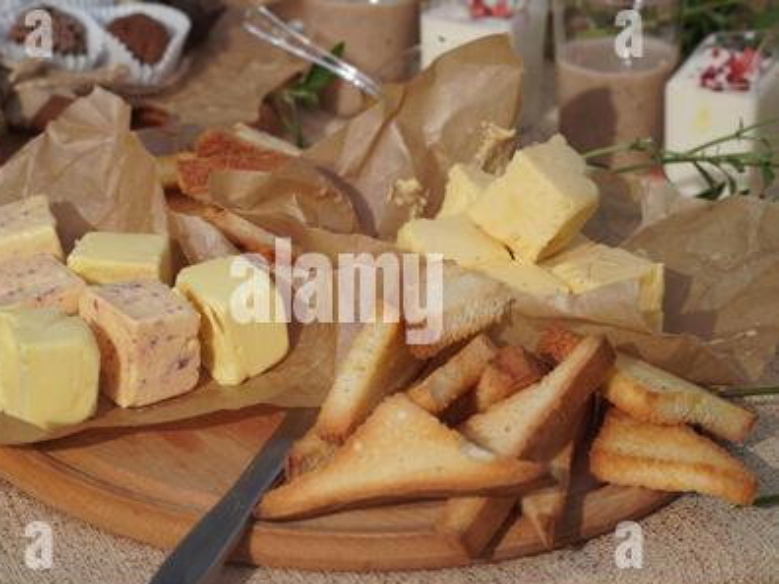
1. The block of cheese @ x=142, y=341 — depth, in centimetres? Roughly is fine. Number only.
91
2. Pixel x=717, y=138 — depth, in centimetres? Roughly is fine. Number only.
118
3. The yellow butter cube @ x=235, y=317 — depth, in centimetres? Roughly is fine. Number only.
93
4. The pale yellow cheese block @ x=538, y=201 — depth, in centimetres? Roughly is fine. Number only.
96
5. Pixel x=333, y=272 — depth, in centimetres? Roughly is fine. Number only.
96
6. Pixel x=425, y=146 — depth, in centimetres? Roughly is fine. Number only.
109
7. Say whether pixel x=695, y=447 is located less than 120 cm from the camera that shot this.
Yep.
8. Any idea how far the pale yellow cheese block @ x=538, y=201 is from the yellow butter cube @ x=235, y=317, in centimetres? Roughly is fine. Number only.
14
